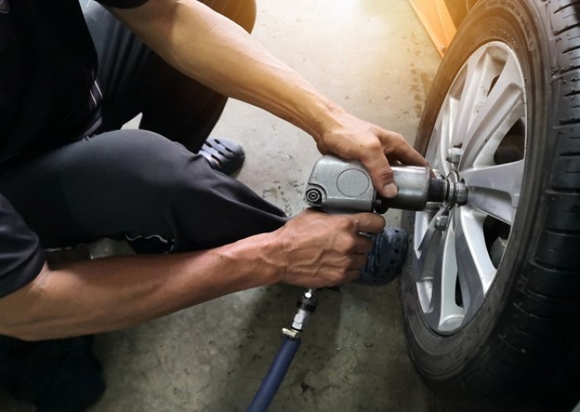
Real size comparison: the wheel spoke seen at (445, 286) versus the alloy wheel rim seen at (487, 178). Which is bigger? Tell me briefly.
The alloy wheel rim, I'd say.

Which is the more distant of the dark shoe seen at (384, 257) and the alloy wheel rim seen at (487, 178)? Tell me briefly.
Looks like the dark shoe.

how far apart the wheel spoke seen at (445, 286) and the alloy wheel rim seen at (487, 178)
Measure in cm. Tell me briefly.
roughly 17.6 centimetres

